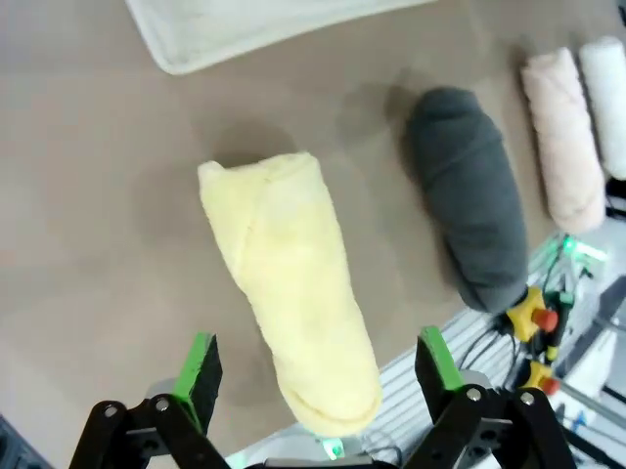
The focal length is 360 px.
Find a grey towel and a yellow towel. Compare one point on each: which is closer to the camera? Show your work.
Grey towel: pixel (469, 195), depth ~ 26.2 cm
Yellow towel: pixel (289, 283), depth ~ 21.3 cm
Depths: 21.3 < 26.2
Closer: yellow towel
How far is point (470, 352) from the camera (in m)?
0.595
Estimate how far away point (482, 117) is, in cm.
24.4
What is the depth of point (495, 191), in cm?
25.8
